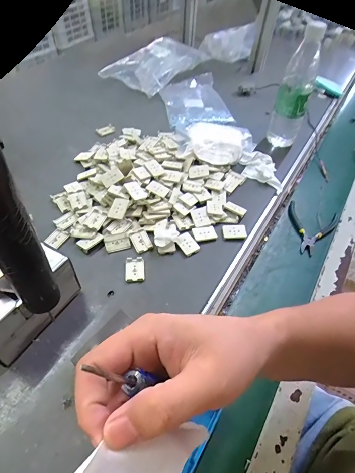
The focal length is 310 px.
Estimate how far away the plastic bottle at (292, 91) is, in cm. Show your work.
Opposite edges: (319, 20), (276, 147)
Real size parallel to the image plane ≈ 26.8 cm
Size in the image = √((319 - 276)² + (147 - 20)²) = 134 px
Distance = focal length × real size / size in the image = 310 × 26.8 / 134 = 62.0 cm
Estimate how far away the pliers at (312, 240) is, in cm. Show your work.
Opposite edges: (287, 209), (337, 224)
Real size parallel to the image plane ≈ 9.8 cm
Size in the image = √((337 - 287)² + (224 - 209)²) = 52 px
Distance = focal length × real size / size in the image = 310 × 9.8 / 52 = 58.4 cm
